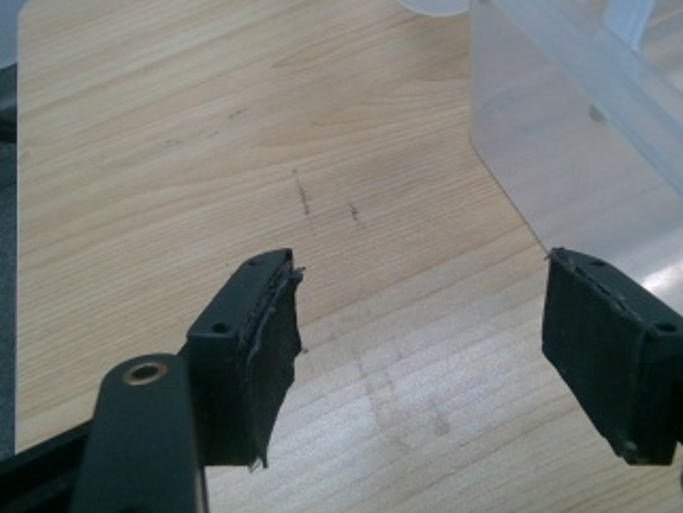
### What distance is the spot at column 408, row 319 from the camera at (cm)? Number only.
19.1

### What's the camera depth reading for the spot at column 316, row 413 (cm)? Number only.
18.2

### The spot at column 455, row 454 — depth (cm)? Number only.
16.4

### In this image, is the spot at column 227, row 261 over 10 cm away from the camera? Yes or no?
yes

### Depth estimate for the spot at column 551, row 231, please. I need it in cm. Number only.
17.9

